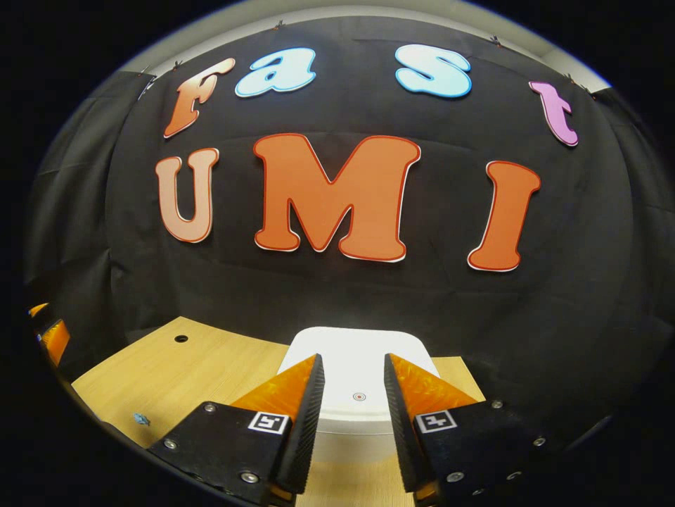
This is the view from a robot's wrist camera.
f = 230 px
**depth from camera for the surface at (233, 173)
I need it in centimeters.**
46.4 cm

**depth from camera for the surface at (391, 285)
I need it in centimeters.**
50.3 cm

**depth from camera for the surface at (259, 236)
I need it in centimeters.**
51.2 cm

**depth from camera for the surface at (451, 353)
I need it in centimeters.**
55.5 cm

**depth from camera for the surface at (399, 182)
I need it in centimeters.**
41.0 cm

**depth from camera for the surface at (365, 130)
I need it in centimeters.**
38.4 cm

